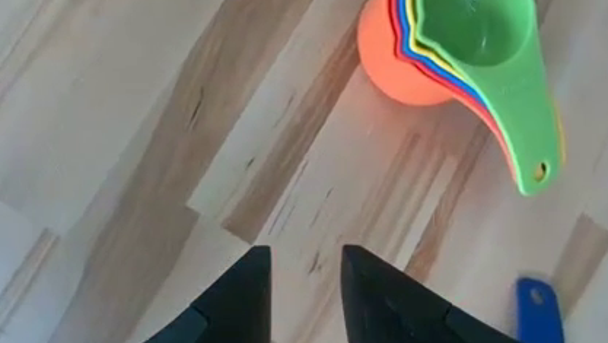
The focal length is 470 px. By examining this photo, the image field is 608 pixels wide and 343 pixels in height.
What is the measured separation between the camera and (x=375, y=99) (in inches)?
11.70

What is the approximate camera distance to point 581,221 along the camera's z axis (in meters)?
0.329

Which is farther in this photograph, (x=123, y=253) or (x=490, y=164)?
(x=490, y=164)

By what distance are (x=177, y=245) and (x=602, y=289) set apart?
0.927 ft

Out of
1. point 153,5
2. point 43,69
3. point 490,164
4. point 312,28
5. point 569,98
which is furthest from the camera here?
point 569,98

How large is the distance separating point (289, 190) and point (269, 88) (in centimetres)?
6.1

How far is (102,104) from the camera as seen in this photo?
252 millimetres

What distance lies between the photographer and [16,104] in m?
0.239

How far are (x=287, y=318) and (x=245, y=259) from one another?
18.5 cm

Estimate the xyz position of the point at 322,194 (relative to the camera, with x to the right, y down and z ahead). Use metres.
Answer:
(0.011, 0.014, 0.281)

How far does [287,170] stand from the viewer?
27.7cm

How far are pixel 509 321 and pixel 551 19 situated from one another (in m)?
0.207

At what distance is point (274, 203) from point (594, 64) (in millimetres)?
250

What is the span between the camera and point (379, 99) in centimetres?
29.8

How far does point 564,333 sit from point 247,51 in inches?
10.69

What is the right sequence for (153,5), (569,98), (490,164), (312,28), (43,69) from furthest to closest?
(569,98), (490,164), (312,28), (153,5), (43,69)

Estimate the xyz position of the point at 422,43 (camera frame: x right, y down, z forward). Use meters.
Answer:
(0.058, -0.063, 0.239)

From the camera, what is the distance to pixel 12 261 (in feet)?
0.755

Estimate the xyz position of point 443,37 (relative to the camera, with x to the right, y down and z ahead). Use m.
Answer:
(0.075, -0.072, 0.262)

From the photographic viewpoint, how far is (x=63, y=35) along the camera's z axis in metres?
0.250

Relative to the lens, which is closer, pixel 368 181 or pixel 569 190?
pixel 368 181

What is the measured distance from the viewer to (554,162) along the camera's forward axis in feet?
0.858
